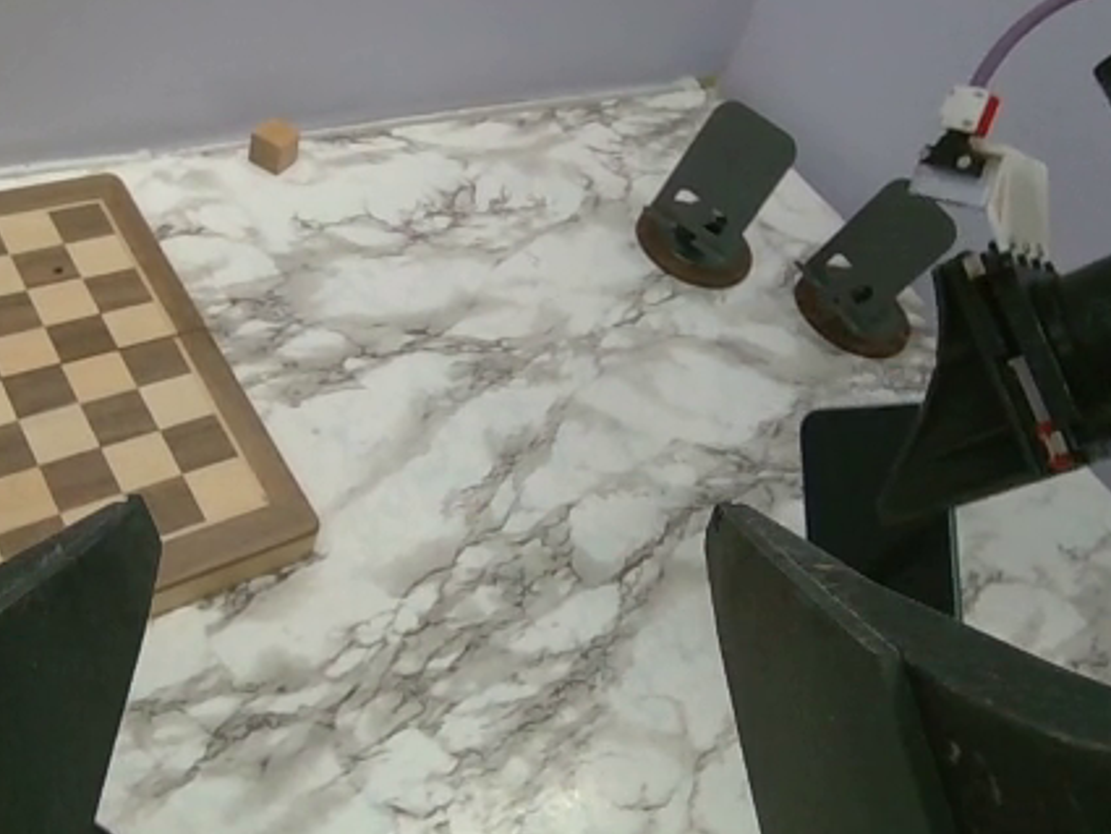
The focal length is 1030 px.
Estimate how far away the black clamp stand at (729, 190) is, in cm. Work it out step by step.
Actual size ≈ 12.7 cm
Endpoints: (672, 276), (772, 126)
Size in pixels = sqrt((772 - 672)^2 + (276 - 126)^2) = 180 px
Depth = focal length * actual size / size in pixels = 1030 * 12.7 / 180 = 72.7 cm
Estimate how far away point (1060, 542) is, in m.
0.688
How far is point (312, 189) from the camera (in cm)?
72.2
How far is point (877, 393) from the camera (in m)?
0.737
